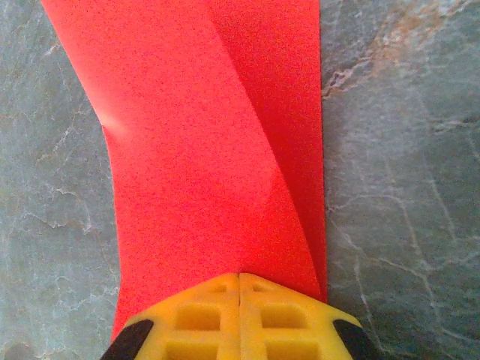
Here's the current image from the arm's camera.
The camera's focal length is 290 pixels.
How far are the tips of the gripper jaws from the red sheet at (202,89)?
[1] 6.2 cm [2] 3.2 cm [3] 12.2 cm
1
